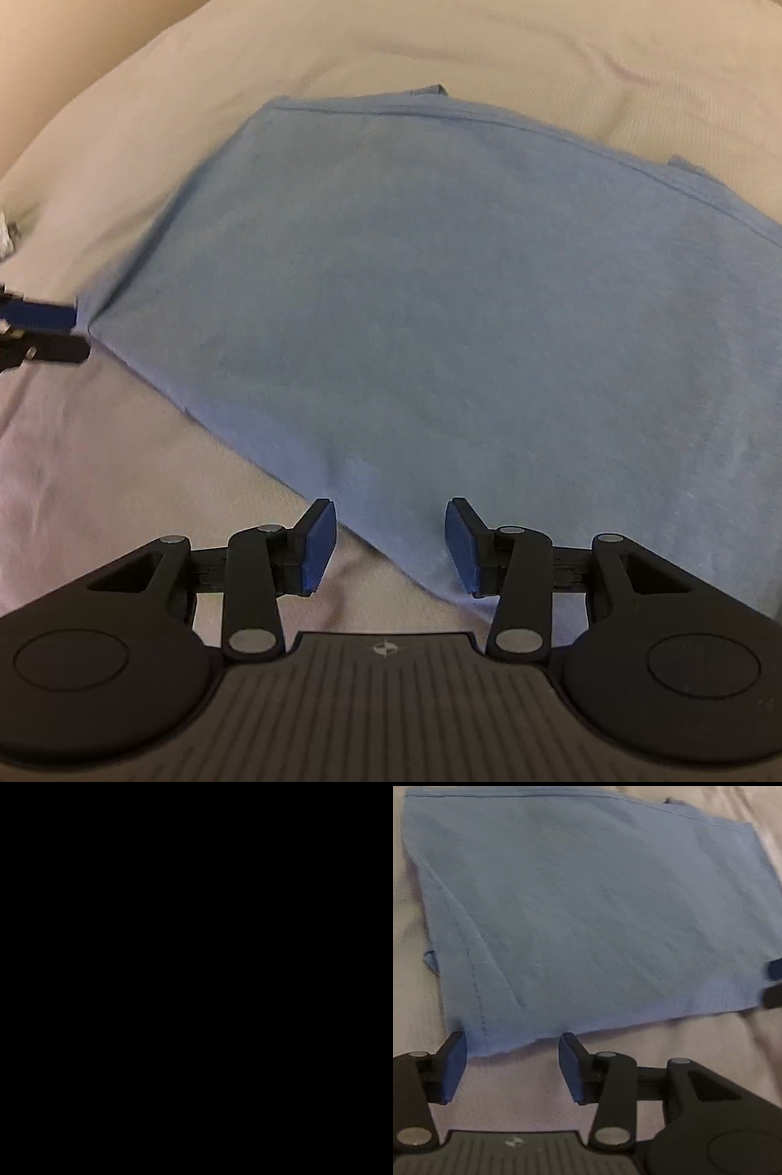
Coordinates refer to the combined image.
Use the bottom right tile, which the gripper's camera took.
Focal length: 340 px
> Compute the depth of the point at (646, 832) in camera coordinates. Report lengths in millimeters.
349 mm
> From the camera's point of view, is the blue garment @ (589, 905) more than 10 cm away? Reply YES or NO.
YES
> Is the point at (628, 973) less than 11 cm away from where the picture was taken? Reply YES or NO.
NO
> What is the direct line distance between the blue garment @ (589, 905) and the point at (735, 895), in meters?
0.202 m
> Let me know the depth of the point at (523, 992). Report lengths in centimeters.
20.2 cm
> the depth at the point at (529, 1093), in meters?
0.177 m
